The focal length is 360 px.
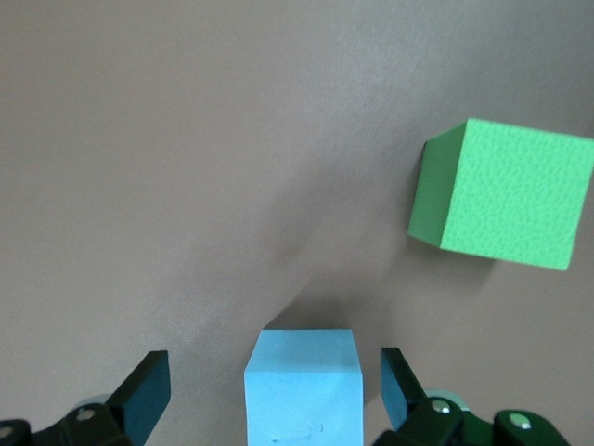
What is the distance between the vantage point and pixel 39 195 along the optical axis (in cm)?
23.6

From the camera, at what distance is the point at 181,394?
243mm

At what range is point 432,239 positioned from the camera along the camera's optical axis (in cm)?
18.2

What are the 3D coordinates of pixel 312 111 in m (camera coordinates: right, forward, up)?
(0.008, 0.222, 0.070)

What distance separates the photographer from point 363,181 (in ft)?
0.738

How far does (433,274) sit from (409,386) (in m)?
0.122

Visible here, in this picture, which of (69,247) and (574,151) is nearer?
(574,151)

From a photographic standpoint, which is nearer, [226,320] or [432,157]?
[432,157]

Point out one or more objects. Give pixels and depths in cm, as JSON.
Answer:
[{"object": "green cube", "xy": [501, 191], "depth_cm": 16.3}, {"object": "loose light blue cube", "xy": [301, 386], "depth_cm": 17.5}]

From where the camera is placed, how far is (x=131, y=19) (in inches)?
8.77

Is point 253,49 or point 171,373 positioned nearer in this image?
point 253,49

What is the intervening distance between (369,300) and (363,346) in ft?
0.101

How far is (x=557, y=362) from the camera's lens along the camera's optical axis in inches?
8.99

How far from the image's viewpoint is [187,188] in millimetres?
231

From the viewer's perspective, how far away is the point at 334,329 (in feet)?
0.761

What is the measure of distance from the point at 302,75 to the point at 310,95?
0.042 ft

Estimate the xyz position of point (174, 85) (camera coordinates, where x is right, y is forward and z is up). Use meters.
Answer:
(-0.078, 0.225, 0.088)

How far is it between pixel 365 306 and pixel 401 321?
0.083 feet
